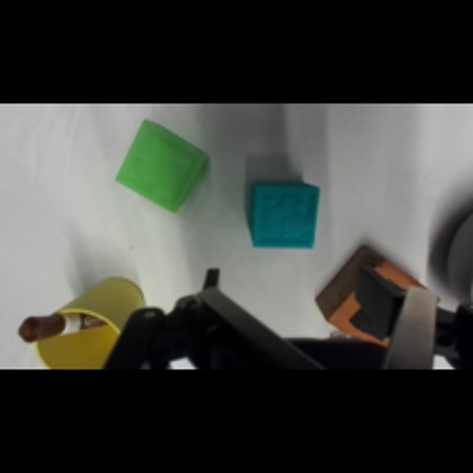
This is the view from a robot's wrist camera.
From this vantage point, how far off is the light green cube near (x=163, y=167), in m?
0.210
Give your best guess for how wide the light green cube near (x=163, y=167) is. Measure in m.
0.057
Ignore everything else; how wide is the blue cube near (x=284, y=216), in m?
0.056
What's the distance from my viewpoint to the yellow cup, in m?
0.244
